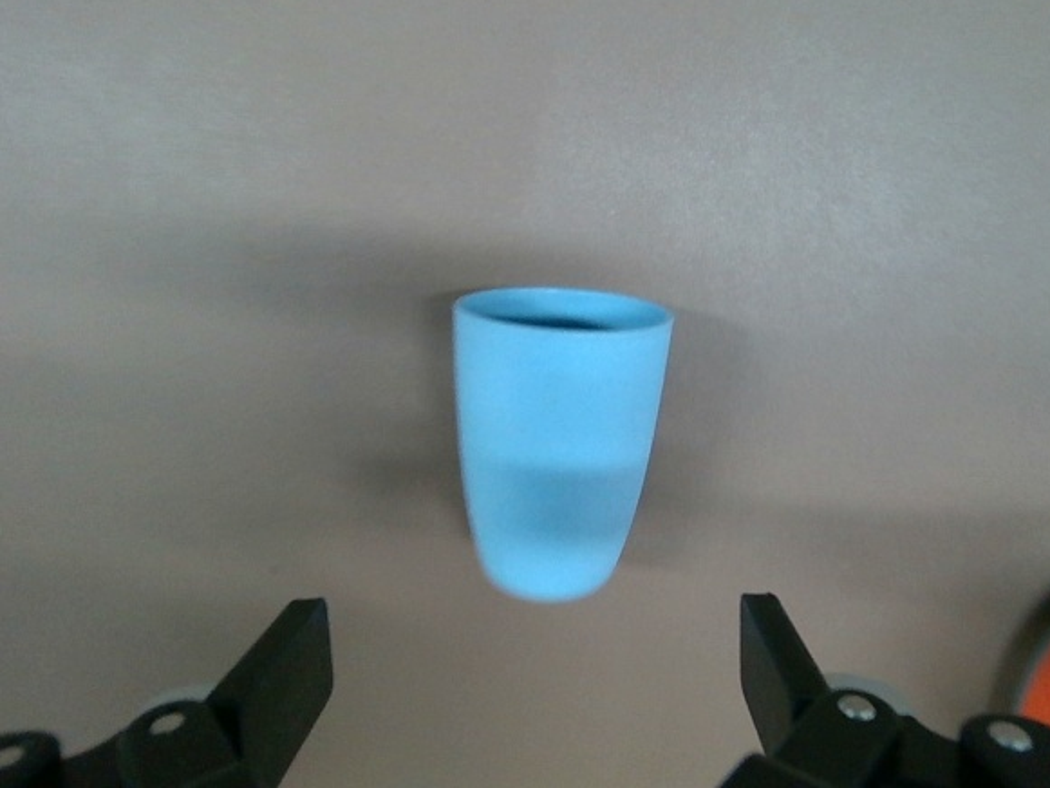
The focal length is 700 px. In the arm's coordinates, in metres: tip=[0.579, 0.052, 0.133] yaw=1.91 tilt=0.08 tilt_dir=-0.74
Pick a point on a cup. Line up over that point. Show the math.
Cup: at (557, 463)
Going straight down, the gripper lands at: (565, 494)
Error right in the picture ≈ -0.003 m
Error up in the picture ≈ 0.012 m
Picture right, in the arm's axes = (cos(yaw), sin(yaw)) = (cos(1.91), sin(1.91)) = (-0.333, 0.943)
Picture up, in the arm's axes = (-sin(yaw), cos(yaw)) = (-0.943, -0.333)
Move = error right × picture right + error up × picture up = -0.003 × (-0.333, 0.943) + 0.012 × (-0.943, -0.333) = (-0.010, -0.007) m
Target = tip + move = (0.579, 0.052) + (-0.010, -0.007) = (0.569, 0.045) m
Distance to move = √((-0.010)² + (-0.007)²) = 0.012 m
Lined up before the move (within 0.02 m)? 0.012 < 0.02, so yes
